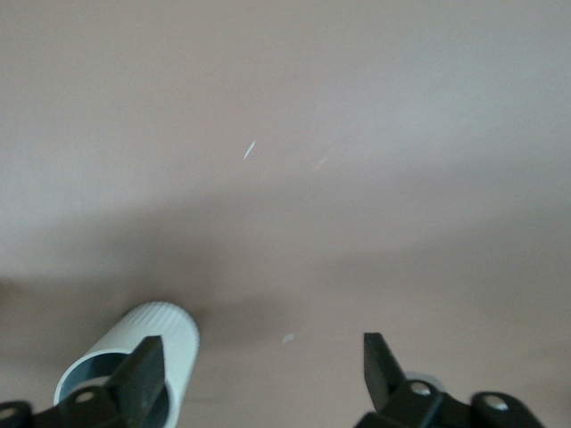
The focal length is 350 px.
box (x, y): not in view
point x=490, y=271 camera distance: 335 mm
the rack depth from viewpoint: not in view
